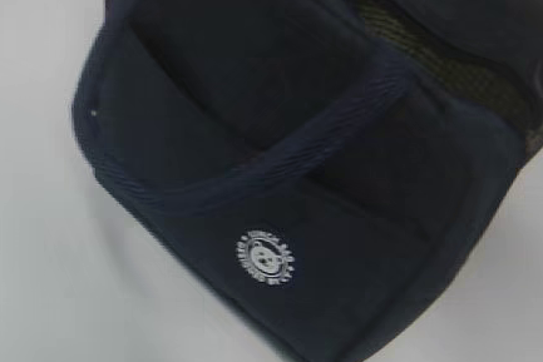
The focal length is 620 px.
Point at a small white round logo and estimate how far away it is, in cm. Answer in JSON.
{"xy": [263, 256], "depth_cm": 31.0}
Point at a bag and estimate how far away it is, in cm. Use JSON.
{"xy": [320, 139], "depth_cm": 24.5}
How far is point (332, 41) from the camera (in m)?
0.23
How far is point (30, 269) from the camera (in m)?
0.37
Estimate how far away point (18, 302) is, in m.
0.36
